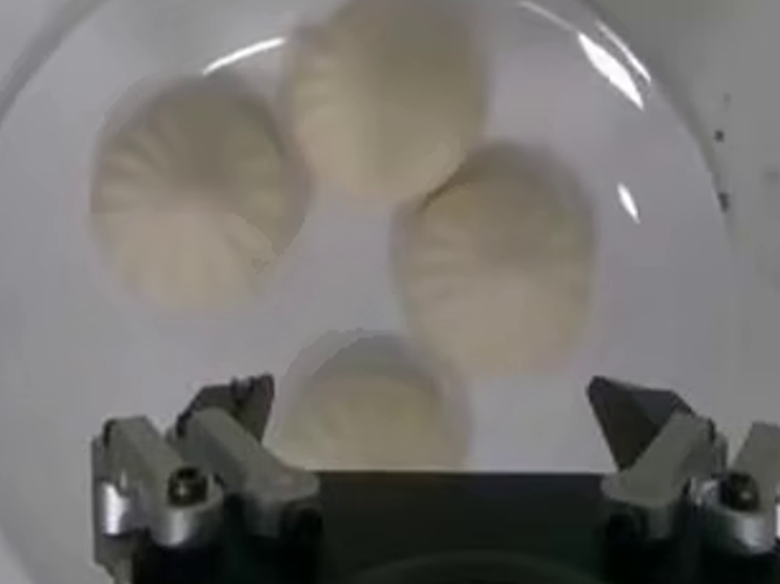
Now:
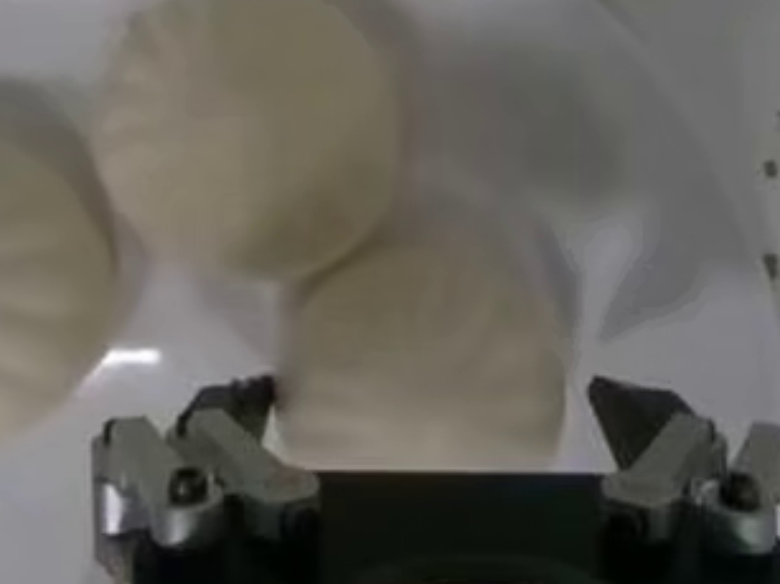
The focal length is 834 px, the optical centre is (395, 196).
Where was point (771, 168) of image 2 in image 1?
[720, 135]
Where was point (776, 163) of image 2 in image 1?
[723, 132]
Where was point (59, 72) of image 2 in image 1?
[251, 65]
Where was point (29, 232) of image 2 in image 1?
[251, 162]
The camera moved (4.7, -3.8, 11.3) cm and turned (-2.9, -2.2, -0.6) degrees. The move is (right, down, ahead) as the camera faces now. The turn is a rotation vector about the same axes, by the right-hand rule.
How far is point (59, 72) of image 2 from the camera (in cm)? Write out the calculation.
In image 1: (251, 65)
Lens distortion: small
With the camera's turn undone = (251, 65) rotated by (2.9, 2.2, 0.6) degrees = (284, 21)
Parallax in x = 284 - 59 = 225 px
Pixels from centre = 284 - 395 = -111 px
Depth = (focal length · move right - pixels from centre · move ahead) / parallax = (834 · 4.7 - (-111) · 11.3) / 225 = (3919.8 - (-1254.3)) / 225 = 5174.1 / 225 = 23.0 cm
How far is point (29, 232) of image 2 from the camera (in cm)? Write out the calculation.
In image 1: (251, 162)
Lens distortion: small
With the camera's turn undone = (251, 162) rotated by (2.9, 2.2, 0.6) degrees = (284, 119)
Parallax in x = 284 - 29 = 255 px
Pixels from centre = 284 - 395 = -111 px
Depth = (focal length · move right - pixels from centre · move ahead) / parallax = (834 · 4.7 - (-111) · 11.3) / 255 = (3919.8 - (-1254.3)) / 255 = 5174.1 / 255 = 20.3 cm
